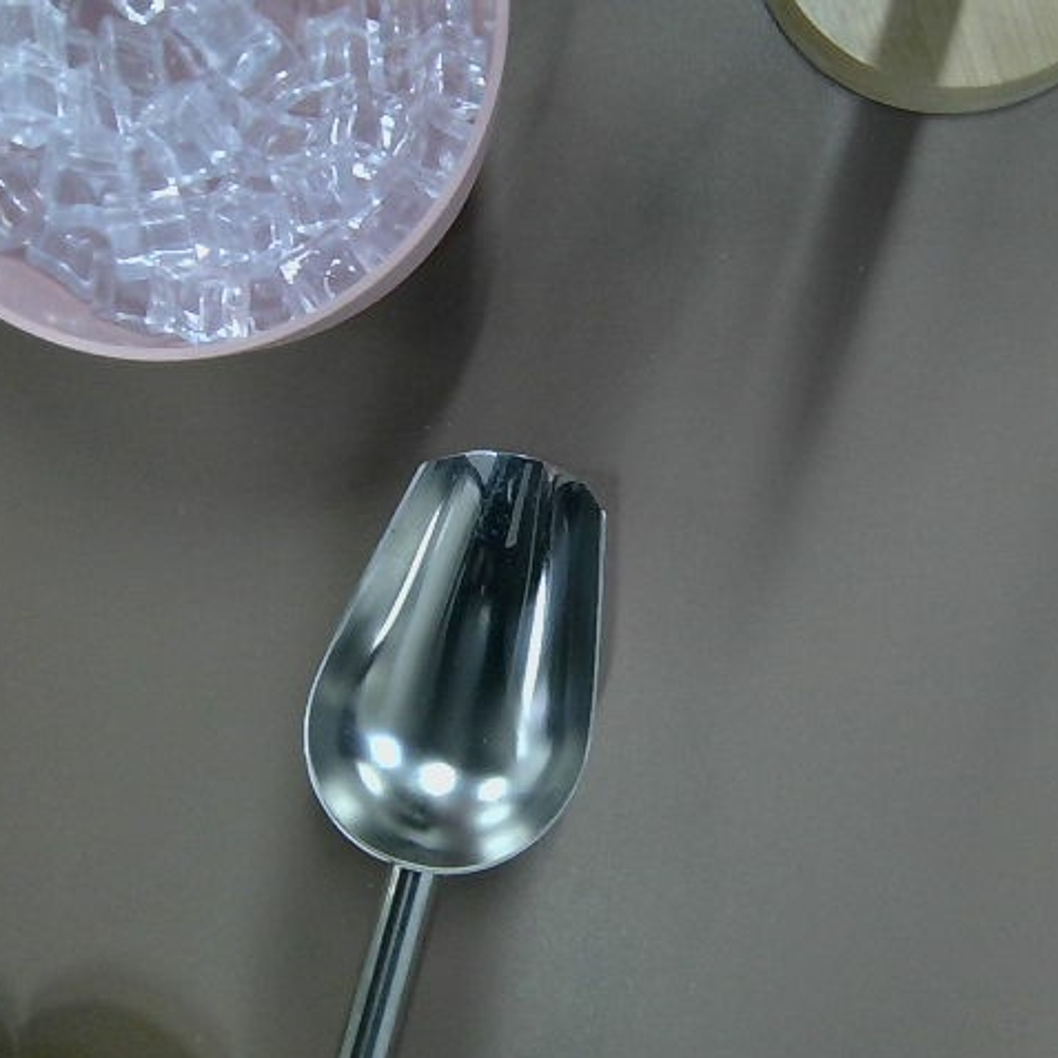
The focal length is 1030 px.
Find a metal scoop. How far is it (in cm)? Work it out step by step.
Pixel: (458, 677)
Opposite edges: (306, 709), (561, 811)
Apparent size = sqrt((561 - 306)**2 + (811 - 709)**2) = 275 px
Physical size ~ 9.6 cm
Depth = focal length * physical size / apparent size = 1030 * 9.6 / 275 = 36.0 cm
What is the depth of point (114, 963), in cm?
40.0
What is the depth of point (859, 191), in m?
0.382
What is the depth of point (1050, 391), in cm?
38.2
